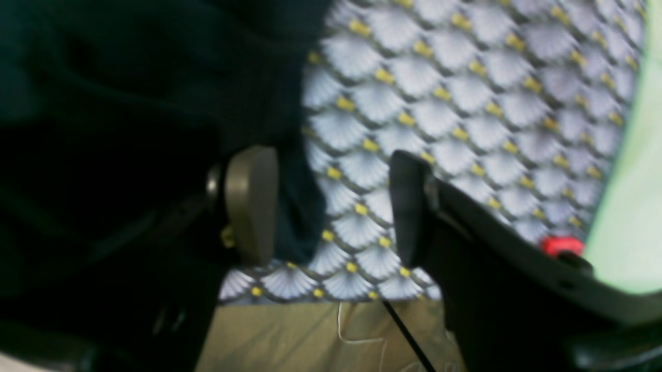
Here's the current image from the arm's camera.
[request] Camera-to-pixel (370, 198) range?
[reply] 7.0 inches.
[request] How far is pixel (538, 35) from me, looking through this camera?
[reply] 6.7 inches.
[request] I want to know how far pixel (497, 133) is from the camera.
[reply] 7.3 inches.
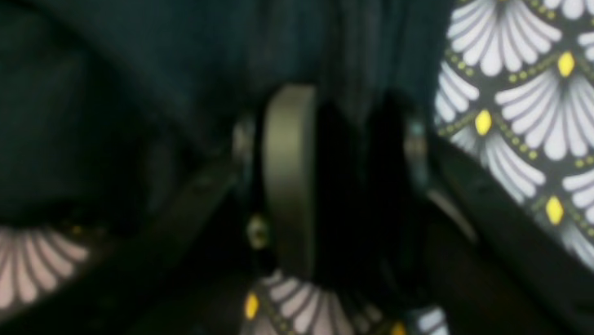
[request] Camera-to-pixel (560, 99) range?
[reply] 4.9 inches.
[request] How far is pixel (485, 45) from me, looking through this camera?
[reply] 5.1 inches.
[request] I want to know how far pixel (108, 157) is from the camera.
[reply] 5.1 inches.
